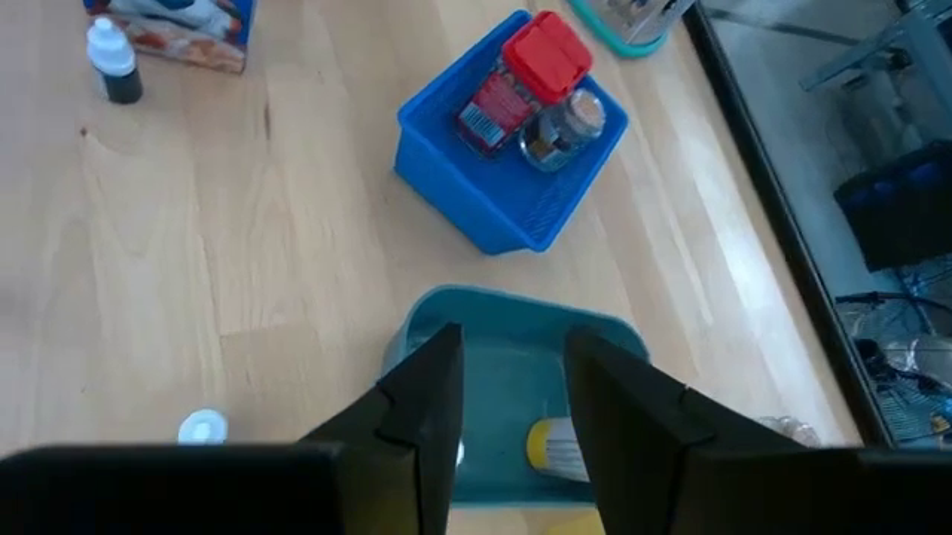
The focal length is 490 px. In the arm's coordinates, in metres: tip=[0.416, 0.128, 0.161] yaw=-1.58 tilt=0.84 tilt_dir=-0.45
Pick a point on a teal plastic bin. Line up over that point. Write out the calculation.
Teal plastic bin: at (516, 326)
Going straight down, the gripper lands at: (352, 411)
Error right in the picture ≈ 0.087 m
Error up in the picture ≈ 0.050 m
Picture right, in the arm's axes = (cos(yaw), sin(yaw)) = (cos(-1.58), sin(-1.58)) = (-0.009, -1.000)
Picture up, in the arm's axes = (-sin(yaw), cos(yaw)) = (1.000, -0.009)
Move = error right × picture right + error up × picture up = 0.087 × (-0.009, -1.000) + 0.050 × (1.000, -0.009) = (0.049, -0.087) m
Goal = tip + move = (0.416, 0.128) + (0.049, -0.087) = (0.465, 0.041) m
Distance to move = √(0.049² + (-0.087)²) = 0.100 m
Lined up before the move (within 0.02 m)? 0.100 ≥ 0.02, so no
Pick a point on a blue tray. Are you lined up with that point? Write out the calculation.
Blue tray: at (497, 214)
Going straight down, the gripper lands at: (352, 411)
Error right in the picture ≈ 0.059 m
Error up in the picture ≈ 0.104 m
Picture right, in the arm's axes = (cos(yaw), sin(yaw)) = (cos(-1.58), sin(-1.58)) = (-0.009, -1.000)
Picture up, in the arm's axes = (-sin(yaw), cos(yaw)) = (1.000, -0.009)
Move = error right × picture right + error up × picture up = 0.059 × (-0.009, -1.000) + 0.104 × (1.000, -0.009) = (0.103, -0.060) m
Goal = tip + move = (0.416, 0.128) + (0.103, -0.060) = (0.519, 0.068) m
Distance to move = √(0.103² + (-0.060)²) = 0.119 m
Lined up (within 0.02 m)? 0.119 ≥ 0.02, so no
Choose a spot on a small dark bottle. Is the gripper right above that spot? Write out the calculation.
Small dark bottle: at (110, 52)
Going straight down, the gripper lands at: (352, 411)
Error right in the picture ≈ -0.136 m
Error up in the picture ≈ 0.151 m
Picture right, in the arm's axes = (cos(yaw), sin(yaw)) = (cos(-1.58), sin(-1.58)) = (-0.009, -1.000)
Picture up, in the arm's axes = (-sin(yaw), cos(yaw)) = (1.000, -0.009)
Move = error right × picture right + error up × picture up = -0.136 × (-0.009, -1.000) + 0.151 × (1.000, -0.009) = (0.152, 0.135) m
Goal = tip + move = (0.416, 0.128) + (0.152, 0.135) = (0.568, 0.263) m
Distance to move = √(0.152² + 0.135²) = 0.203 m
Lined up (within 0.02 m)? 0.203 ≥ 0.02, so no
